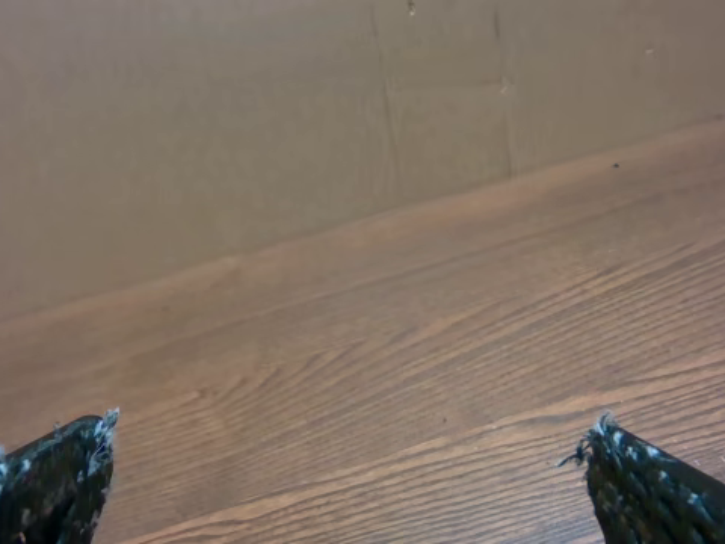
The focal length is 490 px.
Identify whichever of the surface at [651, 49] and the surface at [381, 398] lies farther from the camera. Reply in plain English. -> That's the surface at [651, 49].
What's the camera depth reading for the surface at [724, 91]? (Unit: mm) Reply in plain English. -> The camera is 657 millimetres from the surface at [724, 91].
How much more distant from the viewpoint is the surface at [473, 173] than the surface at [586, 381]? (Unit: mm) Reply in plain English. -> Roughly 322 millimetres farther from the camera.
In this picture, how far from the camera is the surface at [148, 219]? (Unit: mm) Reply in plain English. -> That's 587 millimetres.
Is the surface at [485, 370] more than 100 millimetres from where the picture was taken? -> yes
Now find how far the surface at [473, 173] is from the surface at [148, 219]. (Unit: mm) Reply in plain English. -> Just about 411 millimetres.
In three-dimensional space, how far apart are the surface at [381, 398] and the surface at [485, 370]? (Unit: mm) Reply in plain English. -> They're about 76 millimetres apart.
